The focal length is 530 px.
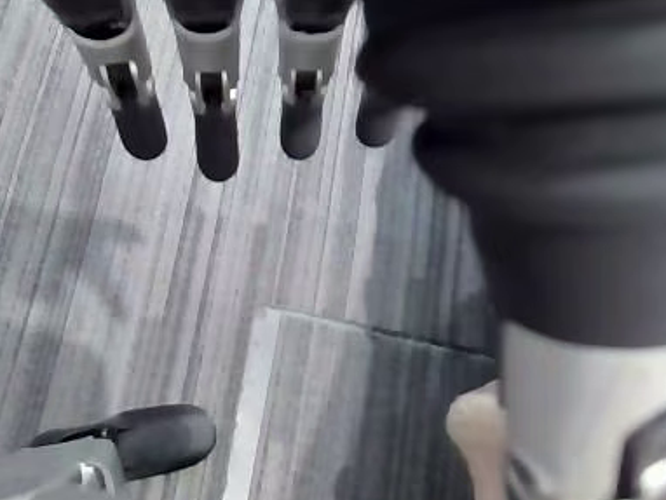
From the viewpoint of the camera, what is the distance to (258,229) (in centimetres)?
60.1

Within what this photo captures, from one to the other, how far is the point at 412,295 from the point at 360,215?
11.3 cm

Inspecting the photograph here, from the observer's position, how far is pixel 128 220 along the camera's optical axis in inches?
21.69

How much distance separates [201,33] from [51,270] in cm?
46.6

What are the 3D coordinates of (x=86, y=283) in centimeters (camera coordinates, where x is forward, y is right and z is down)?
(52.0, -25.7, 3.4)

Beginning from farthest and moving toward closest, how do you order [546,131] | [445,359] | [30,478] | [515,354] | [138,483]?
[445,359]
[138,483]
[30,478]
[515,354]
[546,131]

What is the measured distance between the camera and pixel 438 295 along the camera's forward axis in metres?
0.65

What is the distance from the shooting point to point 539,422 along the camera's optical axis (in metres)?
0.10

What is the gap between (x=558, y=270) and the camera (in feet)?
0.23

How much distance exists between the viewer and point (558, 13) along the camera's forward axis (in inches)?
2.07

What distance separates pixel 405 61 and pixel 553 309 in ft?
0.13

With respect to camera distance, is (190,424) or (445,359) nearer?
(190,424)

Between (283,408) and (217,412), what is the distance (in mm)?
71

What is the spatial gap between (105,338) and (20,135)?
0.795 feet

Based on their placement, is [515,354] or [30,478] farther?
[30,478]

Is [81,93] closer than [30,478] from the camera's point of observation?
No

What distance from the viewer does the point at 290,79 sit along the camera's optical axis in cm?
15.6

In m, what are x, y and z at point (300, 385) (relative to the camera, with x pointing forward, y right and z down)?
(0.571, -0.036, 0.147)

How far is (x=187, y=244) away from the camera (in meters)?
0.57

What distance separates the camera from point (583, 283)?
0.07 meters

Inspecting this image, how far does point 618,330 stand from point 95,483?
12.22 inches

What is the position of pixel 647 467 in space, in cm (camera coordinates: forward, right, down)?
(9.9, 5.3, 3.7)

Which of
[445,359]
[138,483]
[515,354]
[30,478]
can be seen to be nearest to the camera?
[515,354]
